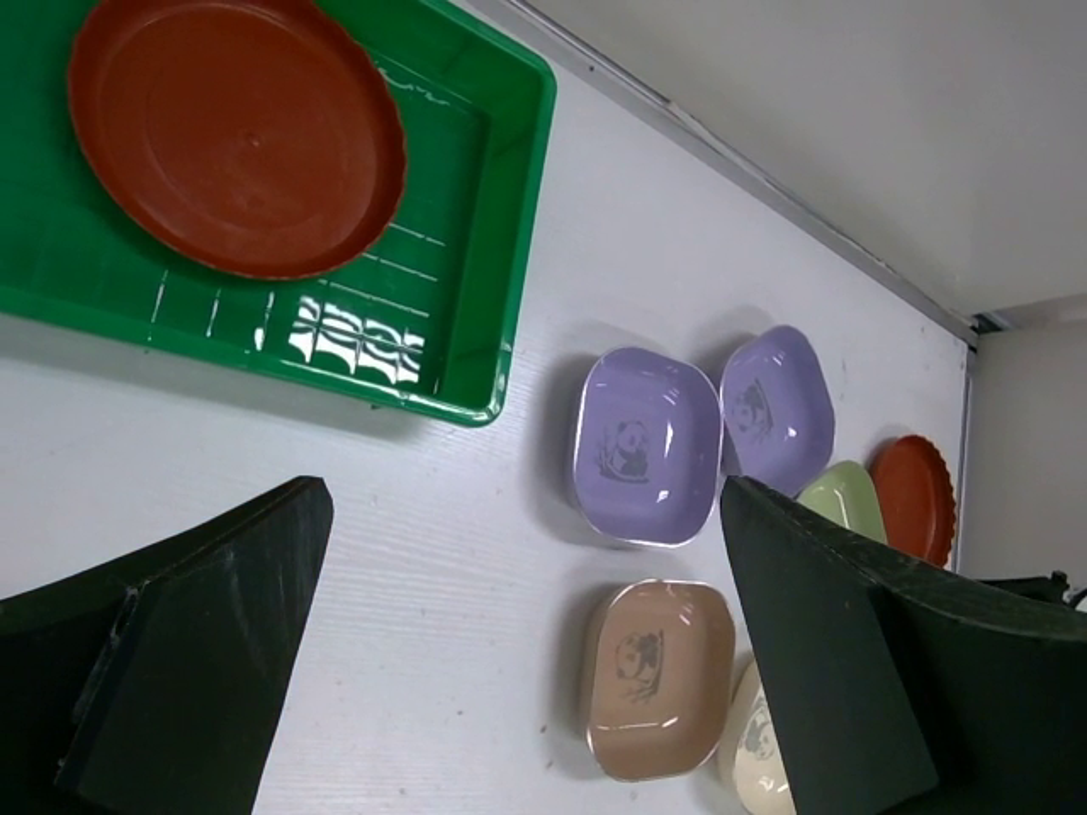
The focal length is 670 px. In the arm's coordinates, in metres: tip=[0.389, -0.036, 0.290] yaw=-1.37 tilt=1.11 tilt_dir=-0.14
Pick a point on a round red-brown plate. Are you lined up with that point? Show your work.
Round red-brown plate: at (240, 128)
Spot straight below the gripper: (269, 492)
Offset right in the picture: about -0.027 m
Offset up in the picture: about 0.204 m
Picture right, in the arm's axes = (cos(yaw), sin(yaw)) = (cos(-1.37), sin(-1.37)) = (0.199, -0.980)
Picture up, in the arm's axes = (-sin(yaw), cos(yaw)) = (0.980, 0.199)
Move = offset right * picture right + offset up * picture up = -0.027 * (0.199, -0.980) + 0.204 * (0.980, 0.199) = (0.195, 0.067) m
Target = tip + move = (0.389, -0.036) + (0.195, 0.067) = (0.584, 0.031) m
Distance to move = sqrt(0.195^2 + 0.067^2) = 0.206 m
Lined up (within 0.02 m)? 0.206 >= 0.02, so no
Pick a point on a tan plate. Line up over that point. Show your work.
Tan plate: at (663, 637)
Spot straight below the gripper: (269, 492)
Offset right in the picture: about 0.305 m
Offset up in the picture: about -0.118 m
Picture right, in the arm's axes = (cos(yaw), sin(yaw)) = (cos(-1.37), sin(-1.37)) = (0.199, -0.980)
Picture up, in the arm's axes = (-sin(yaw), cos(yaw)) = (0.980, 0.199)
Move = offset right * picture right + offset up * picture up = 0.305 * (0.199, -0.980) + (-0.118) * (0.980, 0.199) = (-0.055, -0.322) m
Target = tip + move = (0.389, -0.036) + (-0.055, -0.322) = (0.334, -0.358) m
Distance to move = sqrt((-0.055)^2 + (-0.322)^2) = 0.327 m
Lined up before moving (within 0.02 m)? 0.327 >= 0.02, so no
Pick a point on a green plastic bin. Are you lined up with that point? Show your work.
Green plastic bin: at (405, 330)
Spot straight below the gripper: (269, 492)
Offset right in the picture: about 0.077 m
Offset up in the picture: about 0.103 m
Picture right, in the arm's axes = (cos(yaw), sin(yaw)) = (cos(-1.37), sin(-1.37)) = (0.199, -0.980)
Picture up, in the arm's axes = (-sin(yaw), cos(yaw)) = (0.980, 0.199)
Move = offset right * picture right + offset up * picture up = 0.077 * (0.199, -0.980) + 0.103 * (0.980, 0.199) = (0.116, -0.055) m
Target = tip + move = (0.389, -0.036) + (0.116, -0.055) = (0.505, -0.091) m
Distance to move = sqrt(0.116^2 + (-0.055)^2) = 0.128 m
Lined up (within 0.02 m)? 0.128 >= 0.02, so no
